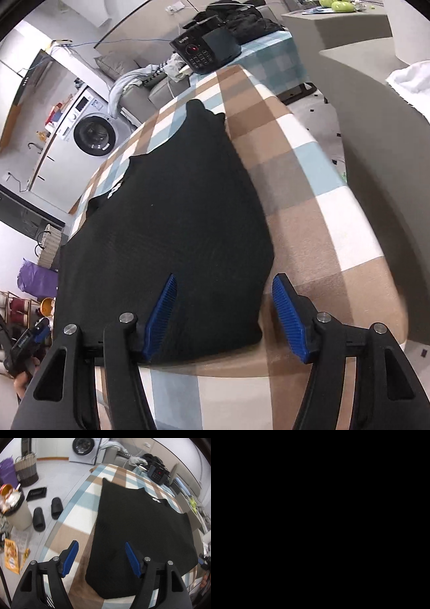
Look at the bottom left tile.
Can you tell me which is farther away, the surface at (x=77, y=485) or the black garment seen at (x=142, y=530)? The surface at (x=77, y=485).
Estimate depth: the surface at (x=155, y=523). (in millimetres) About 249 millimetres.
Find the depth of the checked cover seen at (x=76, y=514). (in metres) About 0.209 metres.
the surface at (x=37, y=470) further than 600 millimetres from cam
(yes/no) Yes.
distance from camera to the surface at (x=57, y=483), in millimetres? About 1005 millimetres.
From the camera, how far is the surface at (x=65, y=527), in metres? About 0.183 metres.
